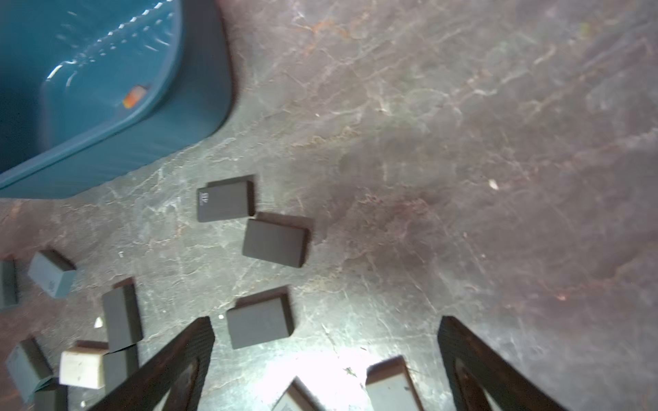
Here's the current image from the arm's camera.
<question>Which of the black eraser seen at (275, 243) or the pale eraser seen at (81, 364) has the larger y coordinate if y increases downward in the image?</question>
<answer>the pale eraser</answer>
<question>To shift the view from the pale eraser seen at (81, 364) toward the black eraser seen at (275, 243), should the camera pan right or left?</question>
<answer>right</answer>
<question>If the pale eraser seen at (81, 364) is struck on the side facing toward the black eraser seen at (275, 243), which way does it get knocked from the camera's view, right or left?</question>
<answer>left</answer>
